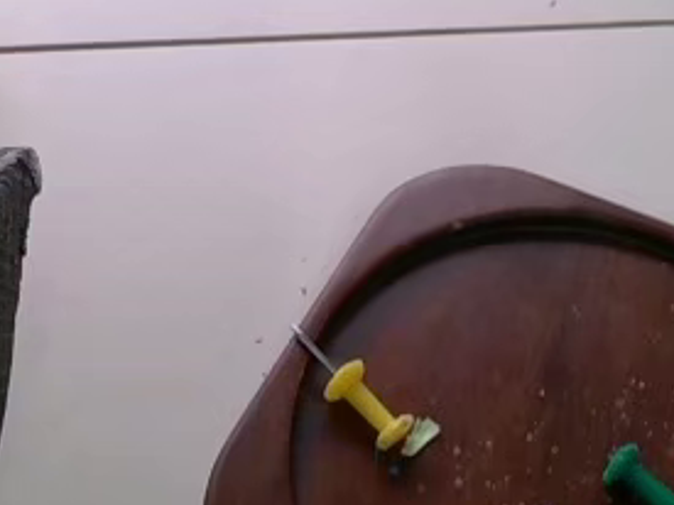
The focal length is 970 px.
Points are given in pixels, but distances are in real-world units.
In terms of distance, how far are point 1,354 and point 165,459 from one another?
0.075 meters

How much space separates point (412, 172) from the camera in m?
0.193

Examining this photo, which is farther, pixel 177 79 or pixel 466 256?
pixel 177 79

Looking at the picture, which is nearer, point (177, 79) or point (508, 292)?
point (508, 292)

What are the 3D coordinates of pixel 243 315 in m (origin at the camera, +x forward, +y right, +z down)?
(0.174, -0.017, 0.011)

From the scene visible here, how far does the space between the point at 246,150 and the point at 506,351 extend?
0.220 feet

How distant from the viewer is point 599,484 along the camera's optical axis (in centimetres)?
15.3

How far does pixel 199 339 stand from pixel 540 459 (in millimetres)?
59

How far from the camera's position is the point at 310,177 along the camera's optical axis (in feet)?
0.633

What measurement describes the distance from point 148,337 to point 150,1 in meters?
0.092

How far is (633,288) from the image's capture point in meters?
0.171

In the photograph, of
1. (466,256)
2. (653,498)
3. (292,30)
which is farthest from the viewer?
(292,30)

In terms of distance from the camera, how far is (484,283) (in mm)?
170

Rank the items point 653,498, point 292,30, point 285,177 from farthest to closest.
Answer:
point 292,30 > point 285,177 > point 653,498

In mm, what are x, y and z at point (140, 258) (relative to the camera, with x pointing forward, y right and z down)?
(180, -37, 1)

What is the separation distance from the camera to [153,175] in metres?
0.192

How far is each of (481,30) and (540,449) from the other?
4.00 inches

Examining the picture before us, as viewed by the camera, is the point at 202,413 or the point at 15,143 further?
the point at 15,143

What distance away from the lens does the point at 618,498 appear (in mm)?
152

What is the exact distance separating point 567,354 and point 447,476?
0.030 metres

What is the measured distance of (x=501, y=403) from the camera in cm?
16.0

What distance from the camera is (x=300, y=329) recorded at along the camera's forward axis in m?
0.162

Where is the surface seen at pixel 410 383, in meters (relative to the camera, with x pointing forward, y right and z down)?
(0.160, 0.011, 0.021)
